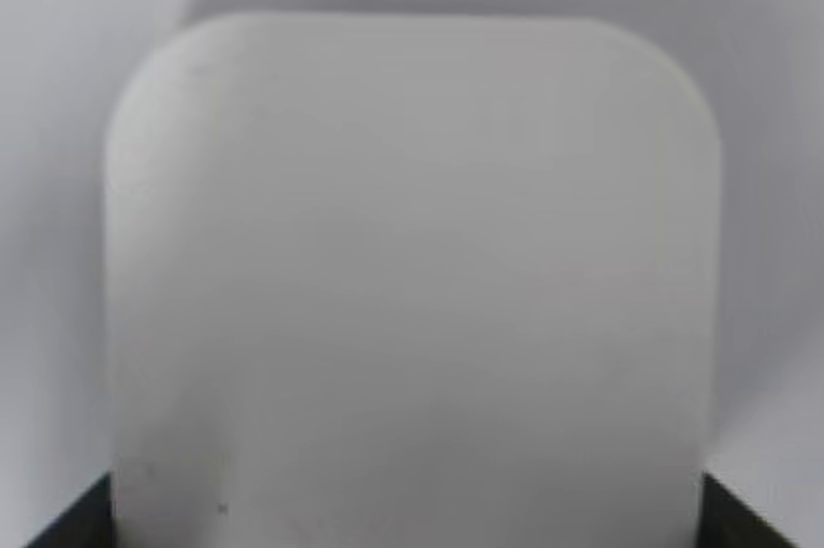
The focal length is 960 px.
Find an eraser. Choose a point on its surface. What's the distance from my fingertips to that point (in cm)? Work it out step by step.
Where the fingertips would meet: pixel (400, 525), depth ≈ 12.1 cm
Eraser: pixel (406, 421), depth ≈ 10.2 cm
Forward = object depth - fingertip depth = 10.2 - 12.1 = -1.9 cm
Right of the fingertips ≈ 0.1 cm
Down from the fingertips ≈ -1.5 cm
Distance = √(forward² + right² + down²) = √((-1.9)² + 0.1² + (-1.5)²) = 2.4 cm
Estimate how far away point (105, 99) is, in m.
0.127
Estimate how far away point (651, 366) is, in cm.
10.0
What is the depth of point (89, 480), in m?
0.140
